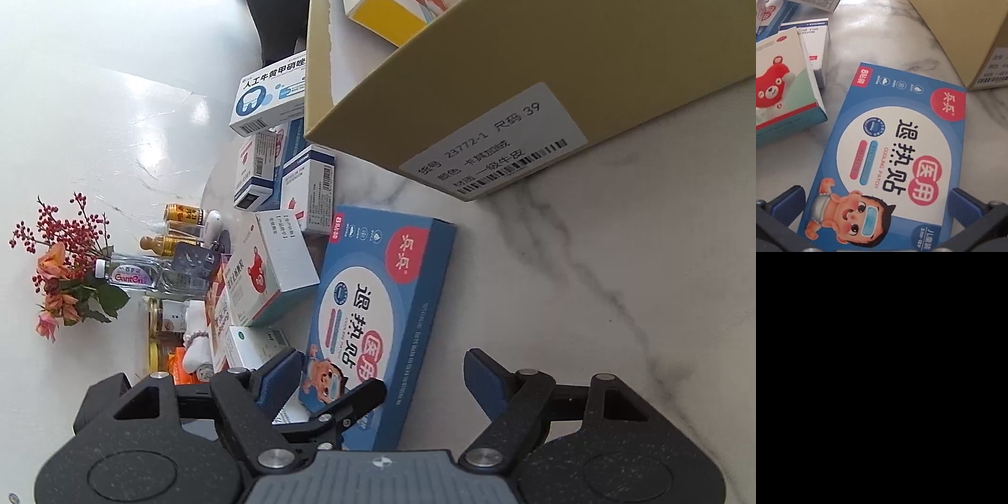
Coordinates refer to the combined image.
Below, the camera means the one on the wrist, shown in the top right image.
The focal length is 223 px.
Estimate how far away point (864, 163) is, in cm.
15.9
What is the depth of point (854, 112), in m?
0.177
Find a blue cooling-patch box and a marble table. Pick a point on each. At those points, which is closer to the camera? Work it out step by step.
Blue cooling-patch box: at (894, 144), depth ≈ 16.6 cm
Marble table: at (980, 162), depth ≈ 18.9 cm
Depths: 16.6 < 18.9
Closer: blue cooling-patch box
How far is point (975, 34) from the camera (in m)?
0.176
